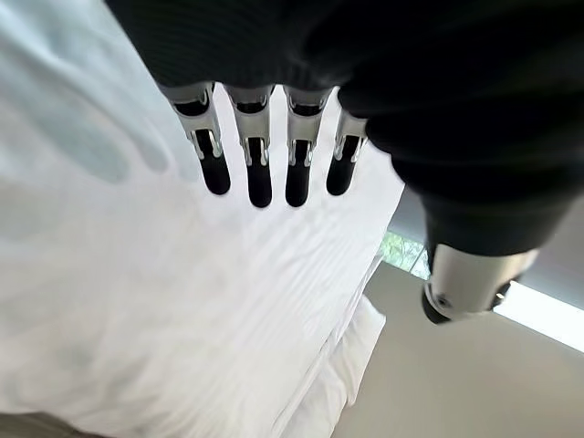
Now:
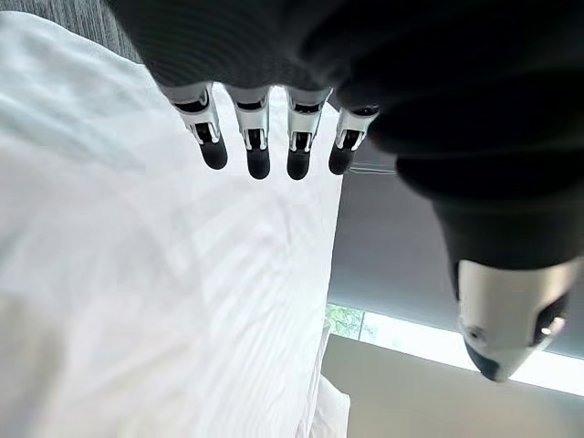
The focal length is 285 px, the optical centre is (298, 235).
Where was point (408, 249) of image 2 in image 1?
hidden
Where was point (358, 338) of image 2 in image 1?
[410, 268]
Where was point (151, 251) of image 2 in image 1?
[192, 204]
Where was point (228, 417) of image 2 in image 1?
[264, 331]
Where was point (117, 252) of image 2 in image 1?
[155, 209]
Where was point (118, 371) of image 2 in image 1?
[160, 307]
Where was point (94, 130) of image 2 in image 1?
[121, 80]
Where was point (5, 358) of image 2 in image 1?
[56, 304]
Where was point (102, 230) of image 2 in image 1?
[138, 189]
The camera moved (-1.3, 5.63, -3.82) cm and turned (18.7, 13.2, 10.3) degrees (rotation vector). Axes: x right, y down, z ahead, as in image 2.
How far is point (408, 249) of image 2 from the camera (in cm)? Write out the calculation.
Same point in image 1: hidden, so can't triangulate
Depth ~ 182.8 cm
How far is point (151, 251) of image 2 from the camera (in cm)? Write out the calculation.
Same point in image 1: (192, 204)
Lens distortion: small
With the camera's turn undone = (192, 204) rotated by (-18.7, -13.2, -10.3) degrees = (108, 330)
Disparity in y = 330 - 251 = 79 px
Pixels from centre = 330 - 235 = 95 px
Depth = (focal length * move down - pixels from centre * move ahead) / disparity = (285 * 5.63 - 95 * (-3.82)) / 79 = (1604.55 - (-362.9)) / 79 = 1967.45 / 79 = 24.9 cm
